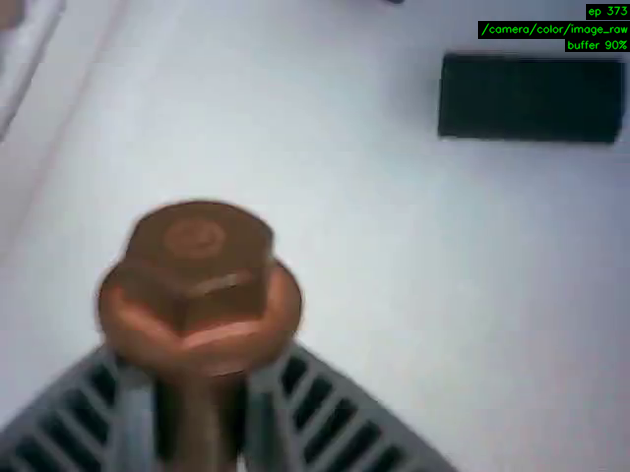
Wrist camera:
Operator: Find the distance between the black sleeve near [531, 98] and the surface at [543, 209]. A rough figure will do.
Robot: I'd say 0.07 m.
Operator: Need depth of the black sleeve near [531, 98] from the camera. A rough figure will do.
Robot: Depth: 0.26 m.
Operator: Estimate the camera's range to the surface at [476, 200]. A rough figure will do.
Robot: I'd estimate 0.26 m.
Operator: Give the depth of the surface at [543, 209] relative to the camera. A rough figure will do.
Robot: About 0.27 m.
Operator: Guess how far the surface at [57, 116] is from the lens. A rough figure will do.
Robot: I'd estimate 0.25 m.
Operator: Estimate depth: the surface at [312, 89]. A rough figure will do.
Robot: Looks like 0.27 m.
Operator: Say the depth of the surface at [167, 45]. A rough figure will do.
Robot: About 0.27 m.
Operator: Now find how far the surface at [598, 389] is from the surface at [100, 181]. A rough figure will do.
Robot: Looks like 0.29 m.
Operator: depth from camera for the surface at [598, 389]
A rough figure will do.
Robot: 0.24 m or so.
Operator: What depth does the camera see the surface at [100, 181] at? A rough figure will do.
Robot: 0.24 m.
